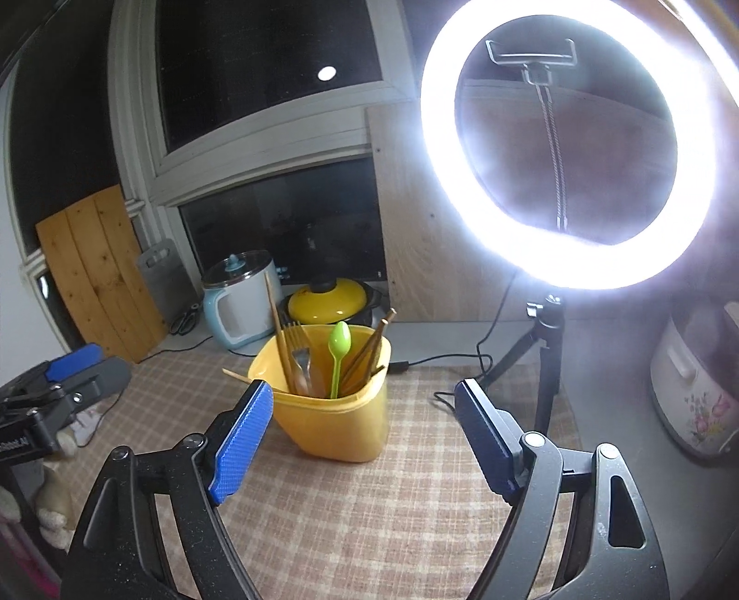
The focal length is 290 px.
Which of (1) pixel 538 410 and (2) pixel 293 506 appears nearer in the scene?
(1) pixel 538 410

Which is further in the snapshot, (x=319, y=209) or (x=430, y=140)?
(x=319, y=209)

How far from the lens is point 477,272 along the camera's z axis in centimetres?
47.4

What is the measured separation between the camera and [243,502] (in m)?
0.271

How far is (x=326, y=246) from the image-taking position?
646 mm

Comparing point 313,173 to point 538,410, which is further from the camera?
point 313,173

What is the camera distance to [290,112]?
0.434m

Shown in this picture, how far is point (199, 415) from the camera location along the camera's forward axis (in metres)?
0.402

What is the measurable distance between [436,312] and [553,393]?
12.16 inches

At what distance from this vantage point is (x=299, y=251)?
0.669 meters

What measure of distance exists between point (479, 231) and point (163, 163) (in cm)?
75.9

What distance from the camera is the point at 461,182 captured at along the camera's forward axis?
228mm

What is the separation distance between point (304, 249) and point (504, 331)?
0.480 m

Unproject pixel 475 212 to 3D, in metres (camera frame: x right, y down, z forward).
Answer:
(0.100, -0.086, 0.235)

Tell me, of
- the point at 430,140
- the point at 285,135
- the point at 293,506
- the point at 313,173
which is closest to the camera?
the point at 430,140

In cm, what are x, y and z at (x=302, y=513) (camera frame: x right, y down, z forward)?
(-7.2, 23.8, 25.8)

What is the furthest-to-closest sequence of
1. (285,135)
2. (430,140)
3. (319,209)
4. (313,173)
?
(319,209)
(313,173)
(285,135)
(430,140)

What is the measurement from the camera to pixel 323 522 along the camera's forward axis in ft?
0.813

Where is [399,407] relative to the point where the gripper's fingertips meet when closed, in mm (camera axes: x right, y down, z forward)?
(47, 104, 249)

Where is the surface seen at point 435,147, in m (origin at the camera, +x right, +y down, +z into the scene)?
(0.065, -0.148, 0.227)

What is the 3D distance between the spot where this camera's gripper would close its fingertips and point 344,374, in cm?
19.3

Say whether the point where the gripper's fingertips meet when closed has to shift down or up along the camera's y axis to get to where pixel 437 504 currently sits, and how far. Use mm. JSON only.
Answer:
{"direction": "down", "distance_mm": 179}

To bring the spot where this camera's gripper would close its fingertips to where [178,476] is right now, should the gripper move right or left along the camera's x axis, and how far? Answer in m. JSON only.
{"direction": "left", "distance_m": 0.051}

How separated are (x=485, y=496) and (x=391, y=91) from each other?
0.606 meters

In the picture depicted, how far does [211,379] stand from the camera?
479 millimetres

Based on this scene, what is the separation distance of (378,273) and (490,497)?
518 mm

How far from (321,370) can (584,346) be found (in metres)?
0.447
